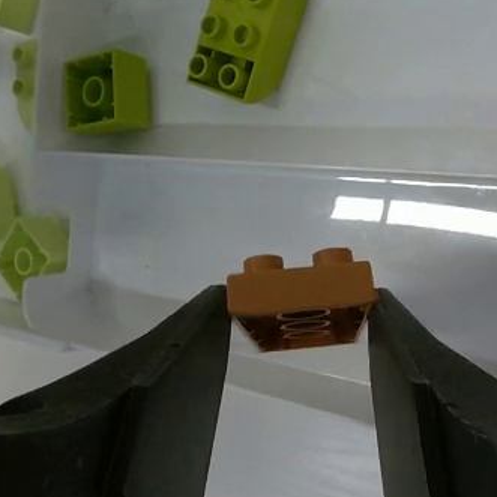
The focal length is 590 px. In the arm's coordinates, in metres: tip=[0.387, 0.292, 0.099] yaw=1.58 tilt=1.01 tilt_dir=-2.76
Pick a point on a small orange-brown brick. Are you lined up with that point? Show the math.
Small orange-brown brick: at (301, 284)
Going straight down, the gripper lands at: (296, 302)
Error right in the image: about 0.010 m
Error up in the image: about 0.005 m
Image right, in the arm's axes = (cos(yaw), sin(yaw)) = (cos(1.58), sin(1.58)) = (-0.009, 1.000)
Image up, in the arm's axes = (-sin(yaw), cos(yaw)) = (-1.000, -0.009)
Move = error right * image right + error up * image up = 0.010 * (-0.009, 1.000) + 0.005 * (-1.000, -0.009) = (-0.005, 0.010) m
Target = tip + move = (0.387, 0.292) + (-0.005, 0.010) = (0.382, 0.302) m
Length of the move = sqrt((-0.005)^2 + 0.010^2) = 0.011 m
Lined up (within 0.02 m)? 0.011 < 0.02, so yes
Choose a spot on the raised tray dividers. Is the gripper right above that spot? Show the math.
Raised tray dividers: at (427, 155)
Going straight down, the gripper lands at: (296, 302)
Error right in the image: about 0.008 m
Error up in the image: about 0.046 m
Image right, in the arm's axes = (cos(yaw), sin(yaw)) = (cos(1.58), sin(1.58)) = (-0.009, 1.000)
Image up, in the arm's axes = (-sin(yaw), cos(yaw)) = (-1.000, -0.009)
Move = error right * image right + error up * image up = 0.008 * (-0.009, 1.000) + 0.046 * (-1.000, -0.009) = (-0.046, 0.008) m
Target = tip + move = (0.387, 0.292) + (-0.046, 0.008) = (0.341, 0.300) m
Length of the move = sqrt((-0.046)^2 + 0.008^2) = 0.047 m
Lined up (within 0.02 m)? 0.047 >= 0.02, so no
